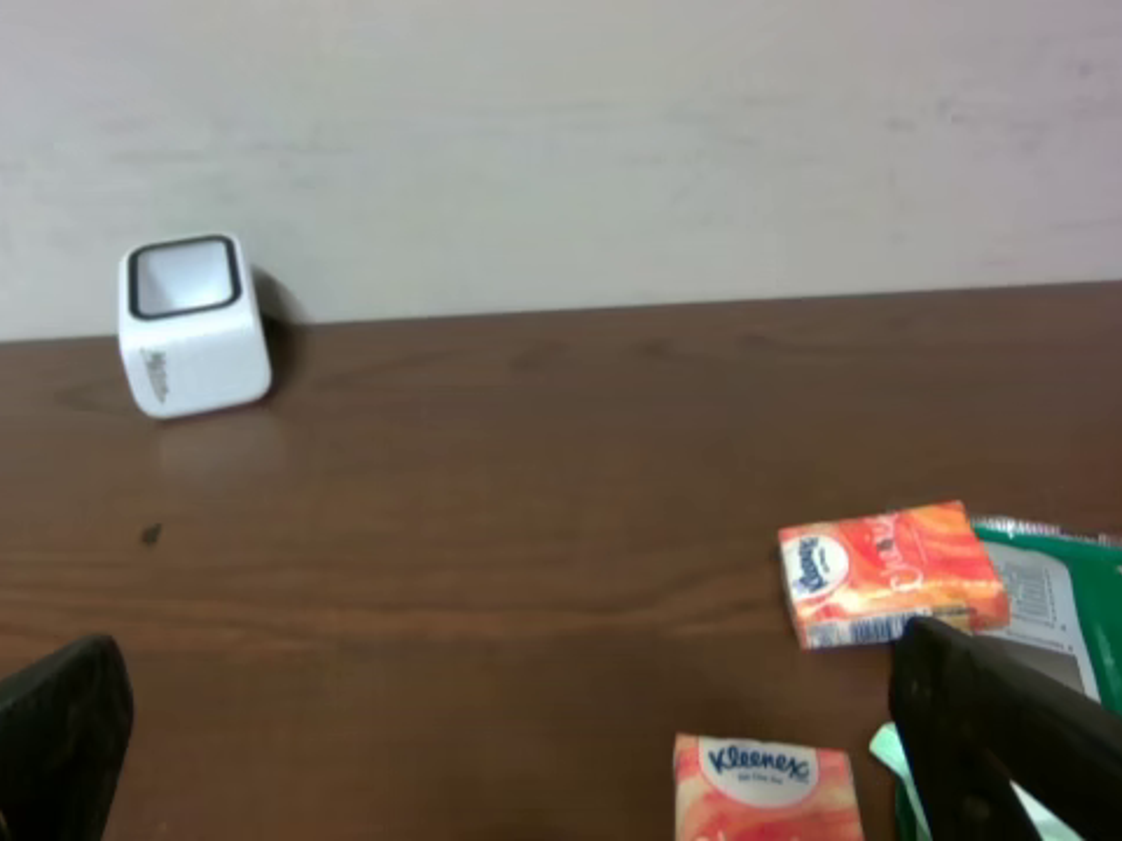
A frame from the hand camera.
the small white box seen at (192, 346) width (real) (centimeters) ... 8.6
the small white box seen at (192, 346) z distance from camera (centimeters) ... 48.3
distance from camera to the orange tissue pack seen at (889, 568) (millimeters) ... 291
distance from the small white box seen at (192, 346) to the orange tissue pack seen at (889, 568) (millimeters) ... 408
